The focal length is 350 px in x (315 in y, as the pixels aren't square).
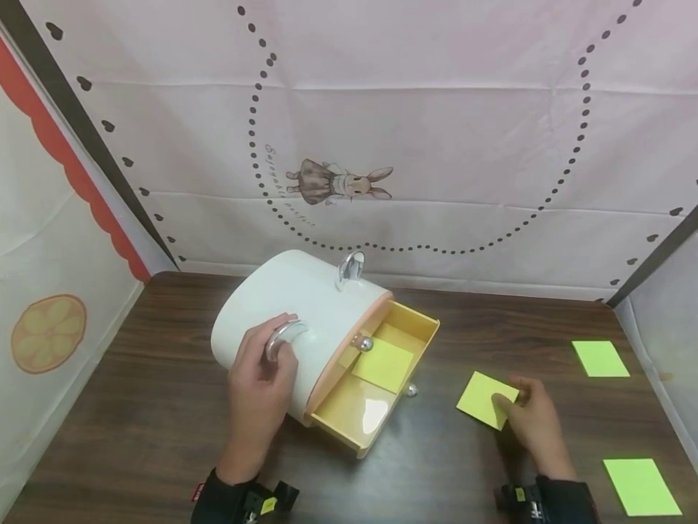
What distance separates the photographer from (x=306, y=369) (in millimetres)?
411

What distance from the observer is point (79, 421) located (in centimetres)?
58.7

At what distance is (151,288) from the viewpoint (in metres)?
0.773

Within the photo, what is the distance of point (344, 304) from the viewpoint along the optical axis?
1.470 ft

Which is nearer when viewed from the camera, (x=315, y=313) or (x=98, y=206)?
(x=315, y=313)

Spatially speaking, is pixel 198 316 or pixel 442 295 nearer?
pixel 198 316

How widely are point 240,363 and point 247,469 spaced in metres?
0.119

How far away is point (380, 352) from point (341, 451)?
7.13 inches

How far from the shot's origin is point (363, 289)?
0.480 m

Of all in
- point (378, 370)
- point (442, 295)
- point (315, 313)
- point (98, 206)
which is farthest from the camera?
point (442, 295)

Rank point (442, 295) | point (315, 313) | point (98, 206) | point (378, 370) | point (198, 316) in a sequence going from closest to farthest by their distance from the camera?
point (315, 313) → point (378, 370) → point (98, 206) → point (198, 316) → point (442, 295)

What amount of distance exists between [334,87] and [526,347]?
59.6 centimetres

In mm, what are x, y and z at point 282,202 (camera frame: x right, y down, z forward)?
(-114, -114, 612)

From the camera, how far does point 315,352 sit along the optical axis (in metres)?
0.416

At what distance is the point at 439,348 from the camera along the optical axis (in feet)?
2.216

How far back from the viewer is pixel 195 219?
0.663m

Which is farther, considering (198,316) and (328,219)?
(198,316)

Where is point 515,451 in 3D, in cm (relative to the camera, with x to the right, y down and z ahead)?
(25.8, 32.6, 54.7)

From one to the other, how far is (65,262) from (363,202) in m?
0.482

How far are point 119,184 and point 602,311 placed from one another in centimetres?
95.7

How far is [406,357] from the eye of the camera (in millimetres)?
558

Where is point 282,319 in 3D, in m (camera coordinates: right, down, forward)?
(-0.073, 0.071, 0.390)

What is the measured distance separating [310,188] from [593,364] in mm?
611
